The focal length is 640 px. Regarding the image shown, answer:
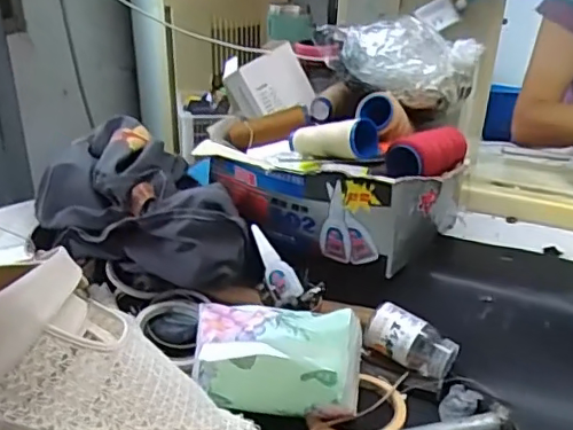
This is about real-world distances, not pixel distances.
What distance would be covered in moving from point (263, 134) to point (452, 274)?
279 millimetres

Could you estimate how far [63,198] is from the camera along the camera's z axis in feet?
2.53

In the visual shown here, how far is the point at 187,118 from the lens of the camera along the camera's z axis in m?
1.96

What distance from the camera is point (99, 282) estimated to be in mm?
741

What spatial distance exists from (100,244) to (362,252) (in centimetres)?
30.1

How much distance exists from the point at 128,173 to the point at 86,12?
1.39 meters

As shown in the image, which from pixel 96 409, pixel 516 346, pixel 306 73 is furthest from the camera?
pixel 306 73

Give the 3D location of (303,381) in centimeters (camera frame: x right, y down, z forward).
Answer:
(1.4, 14.2, 54.5)

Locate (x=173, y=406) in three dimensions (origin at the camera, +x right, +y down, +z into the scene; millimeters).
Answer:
(-78, 132, 437)

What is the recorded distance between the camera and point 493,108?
4.069 ft

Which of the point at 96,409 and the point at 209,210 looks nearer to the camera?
the point at 96,409

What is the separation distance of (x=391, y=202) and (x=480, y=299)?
0.14 m

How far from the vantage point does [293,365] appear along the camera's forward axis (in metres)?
0.54

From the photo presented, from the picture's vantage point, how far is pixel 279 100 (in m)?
0.83

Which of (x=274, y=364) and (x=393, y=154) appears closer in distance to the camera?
(x=274, y=364)

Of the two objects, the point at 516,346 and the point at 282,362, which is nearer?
the point at 282,362

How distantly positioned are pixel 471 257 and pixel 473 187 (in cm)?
15.0

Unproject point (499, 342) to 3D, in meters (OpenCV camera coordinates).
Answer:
(0.212, 0.127, 0.643)

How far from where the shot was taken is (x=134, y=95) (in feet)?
7.58

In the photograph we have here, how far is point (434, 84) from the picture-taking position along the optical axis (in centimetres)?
77.6

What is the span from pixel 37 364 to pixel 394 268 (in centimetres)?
39.4

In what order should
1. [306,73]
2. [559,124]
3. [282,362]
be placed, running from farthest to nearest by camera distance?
[559,124] > [306,73] > [282,362]

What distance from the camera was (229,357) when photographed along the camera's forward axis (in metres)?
0.55
